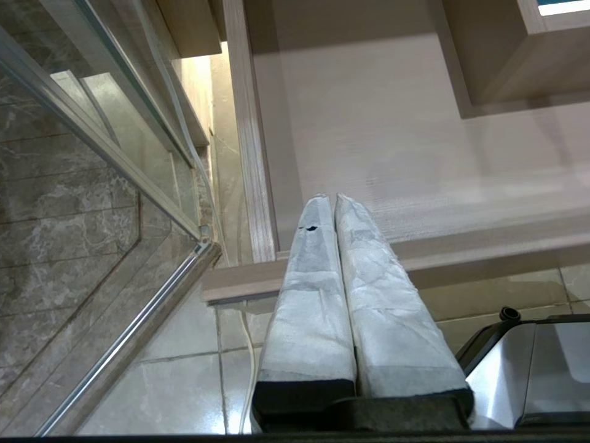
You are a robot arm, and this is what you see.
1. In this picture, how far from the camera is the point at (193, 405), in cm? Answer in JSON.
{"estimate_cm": 56.5}
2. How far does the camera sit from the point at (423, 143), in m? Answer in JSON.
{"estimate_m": 0.435}
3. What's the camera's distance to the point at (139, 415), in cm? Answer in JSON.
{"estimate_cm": 56.1}
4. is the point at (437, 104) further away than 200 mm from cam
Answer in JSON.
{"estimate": true}
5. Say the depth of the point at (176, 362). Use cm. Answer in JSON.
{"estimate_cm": 58.6}
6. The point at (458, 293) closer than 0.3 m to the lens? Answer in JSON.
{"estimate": false}
